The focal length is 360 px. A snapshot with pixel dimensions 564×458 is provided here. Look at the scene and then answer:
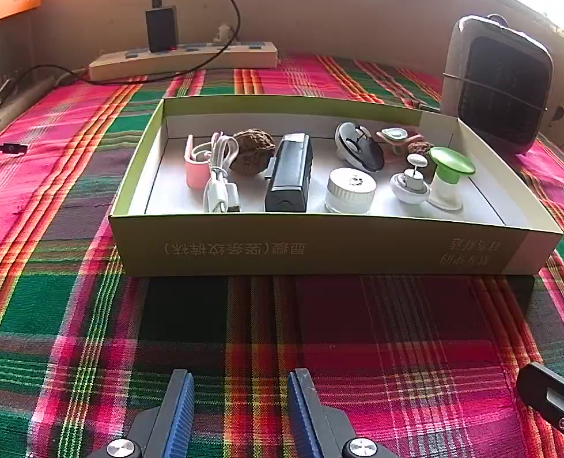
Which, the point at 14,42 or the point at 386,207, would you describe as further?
the point at 14,42

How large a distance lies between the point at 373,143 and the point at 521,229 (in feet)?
0.406

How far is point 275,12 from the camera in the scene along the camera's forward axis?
50.5cm

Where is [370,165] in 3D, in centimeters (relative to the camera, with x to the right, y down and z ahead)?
(5.9, -4.4, 23.1)

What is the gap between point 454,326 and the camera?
0.152m

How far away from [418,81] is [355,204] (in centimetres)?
43.5

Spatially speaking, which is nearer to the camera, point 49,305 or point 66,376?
point 66,376

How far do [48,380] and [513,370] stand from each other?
21.1 centimetres

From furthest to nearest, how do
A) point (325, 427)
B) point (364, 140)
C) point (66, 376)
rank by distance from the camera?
point (364, 140), point (66, 376), point (325, 427)

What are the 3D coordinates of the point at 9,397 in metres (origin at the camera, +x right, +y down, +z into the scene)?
(-0.112, 0.065, 0.101)

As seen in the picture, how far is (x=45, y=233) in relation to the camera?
0.580 feet

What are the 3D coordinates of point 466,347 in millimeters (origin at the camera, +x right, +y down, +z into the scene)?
(88, 51, 144)

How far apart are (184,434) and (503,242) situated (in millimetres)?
174

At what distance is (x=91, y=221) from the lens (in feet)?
0.614

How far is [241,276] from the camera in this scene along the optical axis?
0.163m

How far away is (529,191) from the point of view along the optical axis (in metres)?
0.195

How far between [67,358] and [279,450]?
9.4cm

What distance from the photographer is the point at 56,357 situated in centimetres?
12.0

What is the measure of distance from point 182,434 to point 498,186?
25.5cm

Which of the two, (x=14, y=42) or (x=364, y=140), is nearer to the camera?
(x=364, y=140)

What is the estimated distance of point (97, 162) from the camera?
0.787 feet

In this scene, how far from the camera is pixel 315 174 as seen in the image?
0.234 meters

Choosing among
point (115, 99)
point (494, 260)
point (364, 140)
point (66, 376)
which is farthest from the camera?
point (115, 99)
